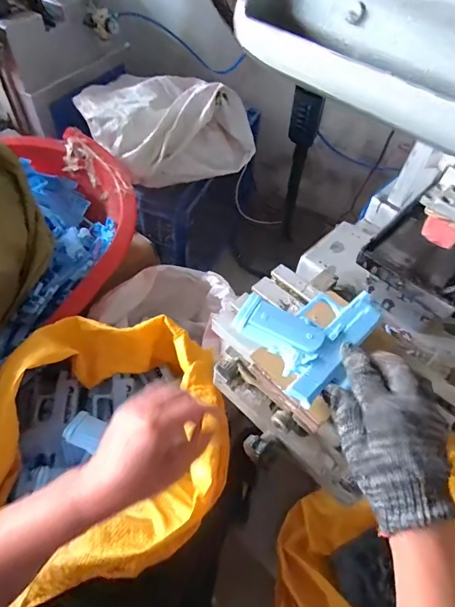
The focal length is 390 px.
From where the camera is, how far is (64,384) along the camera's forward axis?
61.5 cm

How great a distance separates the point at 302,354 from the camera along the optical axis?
350 mm

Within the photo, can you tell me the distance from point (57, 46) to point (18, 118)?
261 millimetres

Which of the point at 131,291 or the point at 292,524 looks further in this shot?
the point at 131,291

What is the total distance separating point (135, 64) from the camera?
1430 mm

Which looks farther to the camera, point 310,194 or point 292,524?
point 310,194

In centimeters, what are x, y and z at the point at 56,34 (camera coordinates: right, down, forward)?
(-53.0, -83.3, 120.1)

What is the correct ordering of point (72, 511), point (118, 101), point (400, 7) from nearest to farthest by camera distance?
point (400, 7), point (72, 511), point (118, 101)

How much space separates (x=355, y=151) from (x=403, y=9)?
157.6 cm

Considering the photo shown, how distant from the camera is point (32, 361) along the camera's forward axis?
50.6cm

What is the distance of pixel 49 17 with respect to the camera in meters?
1.147

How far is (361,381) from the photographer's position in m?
0.319

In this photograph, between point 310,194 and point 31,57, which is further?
point 310,194

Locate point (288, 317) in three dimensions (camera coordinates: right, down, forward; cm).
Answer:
(5.7, 1.3, 36.4)

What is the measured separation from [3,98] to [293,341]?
1348 millimetres

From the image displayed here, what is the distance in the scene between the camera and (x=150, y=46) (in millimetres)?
1422

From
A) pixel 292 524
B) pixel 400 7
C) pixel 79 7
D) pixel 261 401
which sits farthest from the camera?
pixel 79 7

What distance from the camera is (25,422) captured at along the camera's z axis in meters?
0.584

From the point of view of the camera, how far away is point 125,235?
85.8 centimetres

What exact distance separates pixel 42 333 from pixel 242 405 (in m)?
0.316

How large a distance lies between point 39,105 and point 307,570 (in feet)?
4.625

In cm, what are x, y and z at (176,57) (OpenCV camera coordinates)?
(-19.6, -94.2, 148.2)

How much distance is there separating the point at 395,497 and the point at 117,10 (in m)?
1.553
